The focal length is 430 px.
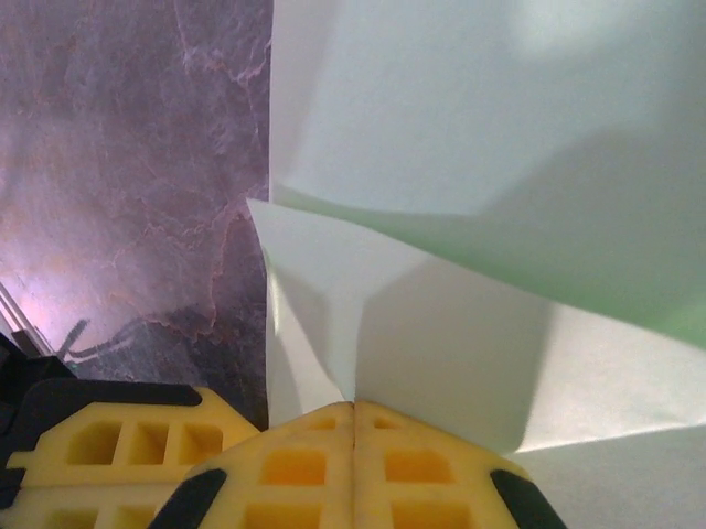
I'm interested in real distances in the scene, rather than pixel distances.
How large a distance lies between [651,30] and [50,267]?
319mm

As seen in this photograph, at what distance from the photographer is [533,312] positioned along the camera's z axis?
0.06 meters

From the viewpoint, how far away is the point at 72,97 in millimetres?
175

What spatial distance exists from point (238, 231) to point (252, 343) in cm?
3.1

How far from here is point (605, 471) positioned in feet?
0.20

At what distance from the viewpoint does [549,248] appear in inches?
2.32

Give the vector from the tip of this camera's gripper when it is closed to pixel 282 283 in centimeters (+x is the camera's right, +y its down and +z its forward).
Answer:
(-1.8, -3.0, 0.6)

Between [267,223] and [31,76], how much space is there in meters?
0.19

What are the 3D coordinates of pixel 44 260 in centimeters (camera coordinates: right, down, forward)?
(-20.2, 0.0, 27.5)

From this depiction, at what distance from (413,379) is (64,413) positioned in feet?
0.28

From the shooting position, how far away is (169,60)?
117 mm

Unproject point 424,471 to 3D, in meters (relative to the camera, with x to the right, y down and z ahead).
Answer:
(0.011, 0.035, 0.071)

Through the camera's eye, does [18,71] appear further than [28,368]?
Yes

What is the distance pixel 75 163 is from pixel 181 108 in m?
0.11

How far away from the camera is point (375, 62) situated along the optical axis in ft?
0.24

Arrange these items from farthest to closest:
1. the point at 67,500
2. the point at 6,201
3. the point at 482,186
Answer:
the point at 6,201 > the point at 67,500 > the point at 482,186

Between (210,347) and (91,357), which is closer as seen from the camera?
(210,347)

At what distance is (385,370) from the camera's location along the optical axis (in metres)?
0.09

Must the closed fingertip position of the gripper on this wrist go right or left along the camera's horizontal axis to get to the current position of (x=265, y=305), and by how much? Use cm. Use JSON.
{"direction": "left", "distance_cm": 2.4}

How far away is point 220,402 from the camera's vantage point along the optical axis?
0.372 feet

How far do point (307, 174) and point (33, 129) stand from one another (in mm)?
219

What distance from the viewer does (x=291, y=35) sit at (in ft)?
0.28

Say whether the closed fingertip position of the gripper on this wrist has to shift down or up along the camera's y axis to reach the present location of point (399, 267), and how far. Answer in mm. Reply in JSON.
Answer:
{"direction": "up", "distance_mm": 34}

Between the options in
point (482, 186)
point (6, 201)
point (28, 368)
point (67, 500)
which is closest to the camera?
point (482, 186)

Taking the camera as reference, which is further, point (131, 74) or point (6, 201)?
point (6, 201)

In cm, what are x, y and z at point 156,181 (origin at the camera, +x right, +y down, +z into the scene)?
(-6.5, -2.6, 13.9)

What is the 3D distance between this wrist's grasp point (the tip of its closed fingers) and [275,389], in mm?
28
